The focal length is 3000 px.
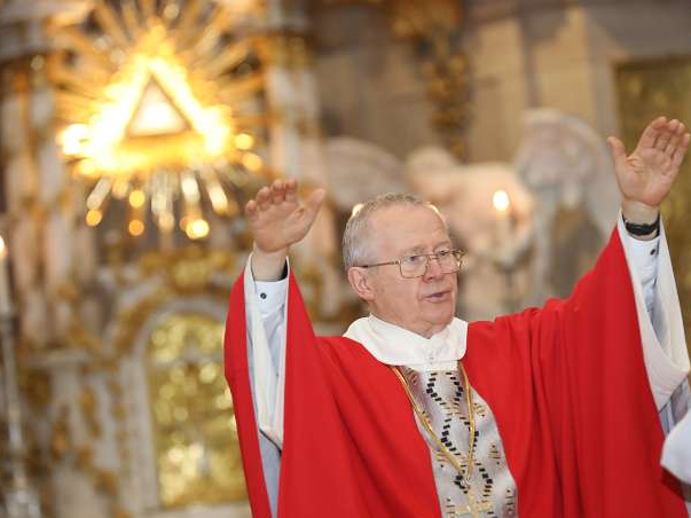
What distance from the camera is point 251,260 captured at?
844cm

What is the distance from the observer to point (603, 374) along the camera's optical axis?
839 centimetres

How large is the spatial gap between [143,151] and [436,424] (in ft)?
36.3

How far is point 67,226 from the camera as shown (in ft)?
62.8

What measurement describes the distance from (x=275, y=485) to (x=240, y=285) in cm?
57

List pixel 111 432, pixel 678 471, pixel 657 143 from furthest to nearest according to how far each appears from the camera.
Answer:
pixel 111 432, pixel 657 143, pixel 678 471

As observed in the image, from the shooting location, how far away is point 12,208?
19450 mm

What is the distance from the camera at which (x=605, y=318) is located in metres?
8.38

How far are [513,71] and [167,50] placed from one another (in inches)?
95.9

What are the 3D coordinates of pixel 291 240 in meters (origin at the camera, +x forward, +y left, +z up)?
(8.20, 0.15, 0.05)

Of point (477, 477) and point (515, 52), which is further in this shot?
point (515, 52)

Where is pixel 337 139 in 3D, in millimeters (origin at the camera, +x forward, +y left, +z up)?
(21048, 56, 841)

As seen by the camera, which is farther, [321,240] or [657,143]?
[321,240]

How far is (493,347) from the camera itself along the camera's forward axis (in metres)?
9.11

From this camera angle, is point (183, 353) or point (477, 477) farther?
point (183, 353)

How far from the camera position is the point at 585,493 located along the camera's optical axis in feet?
28.0

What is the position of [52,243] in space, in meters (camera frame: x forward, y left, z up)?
(19.12, 1.87, 0.10)

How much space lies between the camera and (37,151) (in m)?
19.3

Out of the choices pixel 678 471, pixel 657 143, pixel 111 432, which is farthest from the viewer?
pixel 111 432

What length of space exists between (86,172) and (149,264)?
0.95 metres

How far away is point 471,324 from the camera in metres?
9.38

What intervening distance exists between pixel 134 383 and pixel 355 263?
10232 millimetres

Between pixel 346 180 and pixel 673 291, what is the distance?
1156cm
